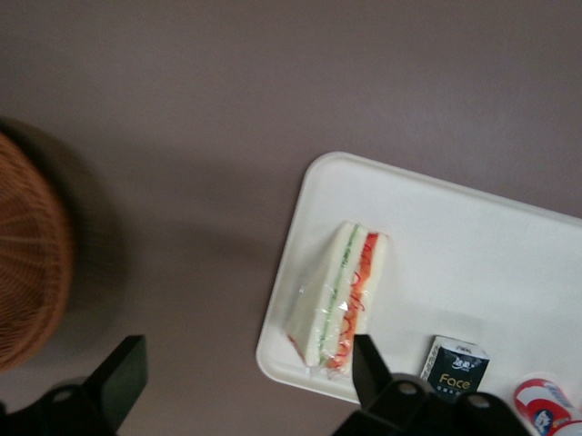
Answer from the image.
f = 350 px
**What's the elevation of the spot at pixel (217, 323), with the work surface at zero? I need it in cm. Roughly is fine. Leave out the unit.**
0

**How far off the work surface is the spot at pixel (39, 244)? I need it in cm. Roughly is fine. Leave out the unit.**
2

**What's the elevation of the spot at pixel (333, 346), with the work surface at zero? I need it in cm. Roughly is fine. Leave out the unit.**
10

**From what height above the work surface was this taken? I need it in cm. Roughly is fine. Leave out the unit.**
36

